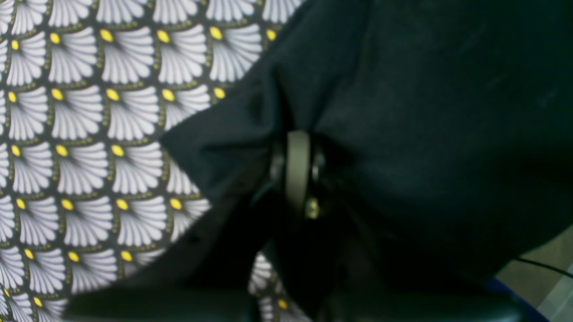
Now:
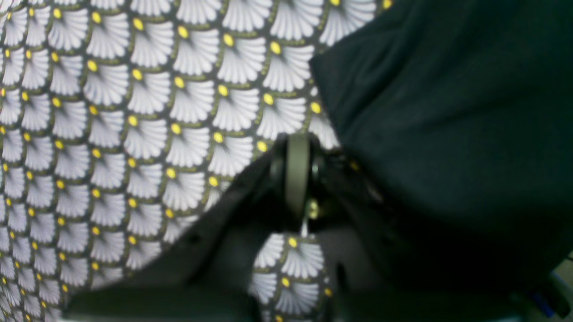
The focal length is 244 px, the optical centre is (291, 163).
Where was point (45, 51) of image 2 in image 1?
out of view
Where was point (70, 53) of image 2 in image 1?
out of view
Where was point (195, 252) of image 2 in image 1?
on the gripper
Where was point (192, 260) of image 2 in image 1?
on the gripper
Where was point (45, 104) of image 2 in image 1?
out of view
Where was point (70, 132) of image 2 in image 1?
out of view
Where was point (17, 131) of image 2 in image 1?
out of view
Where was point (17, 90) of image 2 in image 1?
out of view
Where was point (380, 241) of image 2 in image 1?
on the gripper
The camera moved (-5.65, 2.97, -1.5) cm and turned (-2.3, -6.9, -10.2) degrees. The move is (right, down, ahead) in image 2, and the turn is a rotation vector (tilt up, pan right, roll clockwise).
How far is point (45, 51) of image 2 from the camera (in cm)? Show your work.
Match in image 1: out of view, so can't triangulate
Estimated depth ≈ 14.3 cm
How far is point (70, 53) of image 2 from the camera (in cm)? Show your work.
Match in image 1: out of view, so can't triangulate
Estimated depth ≈ 14.1 cm
